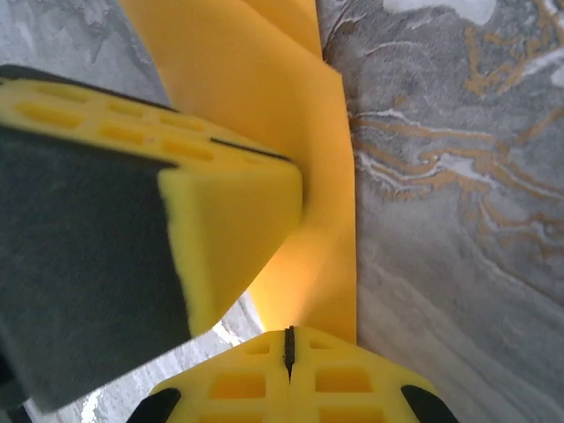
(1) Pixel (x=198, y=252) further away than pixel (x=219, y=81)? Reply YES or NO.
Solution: NO
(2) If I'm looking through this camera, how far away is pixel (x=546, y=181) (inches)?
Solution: 2.4 in
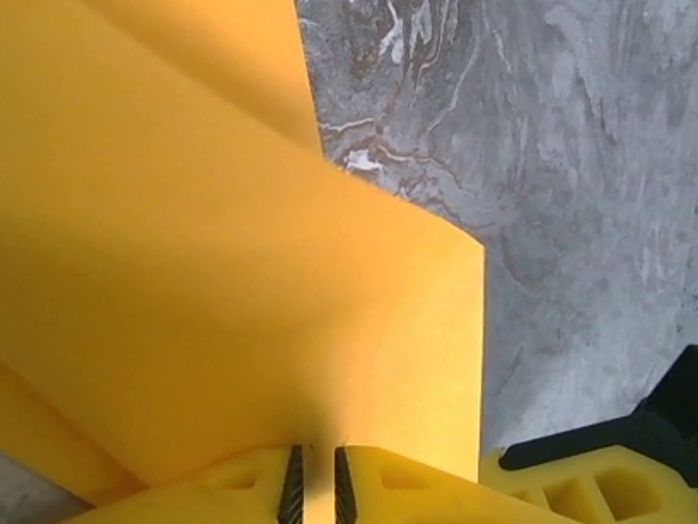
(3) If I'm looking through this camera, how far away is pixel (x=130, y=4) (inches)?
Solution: 2.6 in
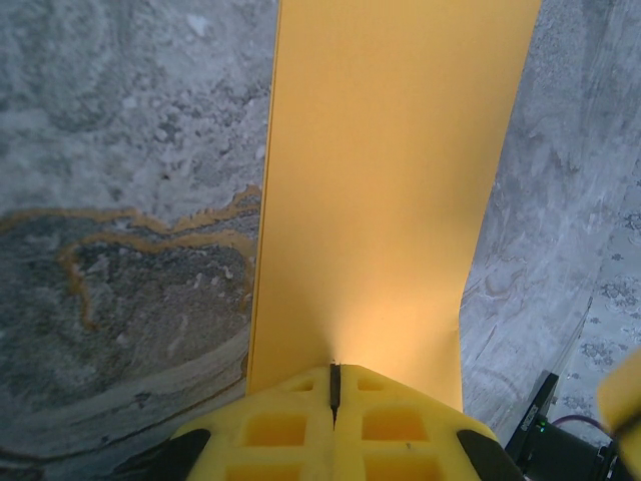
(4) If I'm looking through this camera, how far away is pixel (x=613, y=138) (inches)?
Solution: 11.7 in
